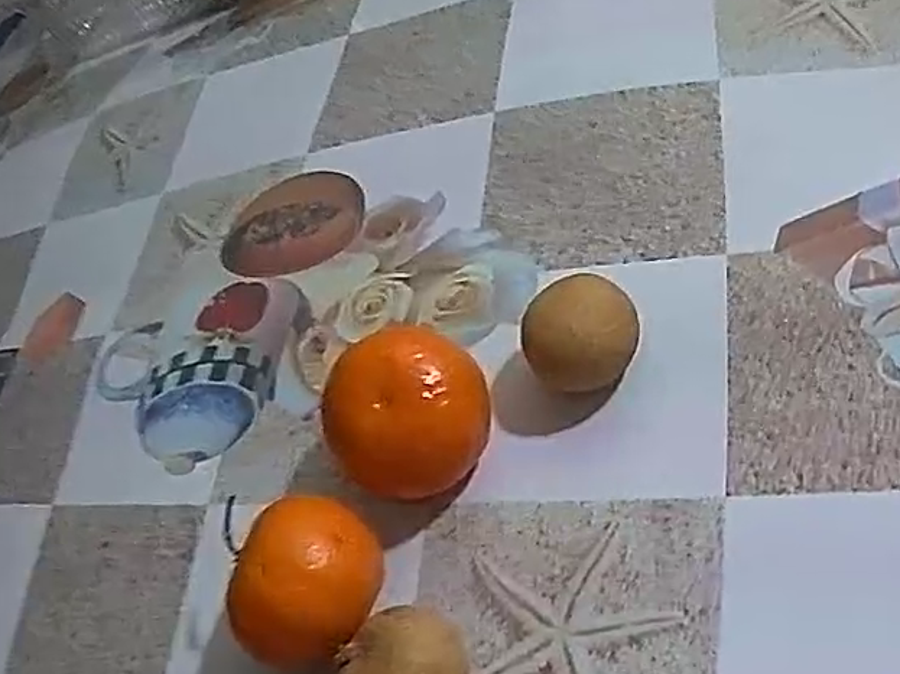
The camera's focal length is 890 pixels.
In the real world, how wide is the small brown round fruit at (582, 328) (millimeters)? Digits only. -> 25
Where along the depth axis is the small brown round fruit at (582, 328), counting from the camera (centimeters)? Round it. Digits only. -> 18
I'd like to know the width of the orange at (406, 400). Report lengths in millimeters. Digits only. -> 36
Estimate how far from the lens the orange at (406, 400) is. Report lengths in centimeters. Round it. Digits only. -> 18
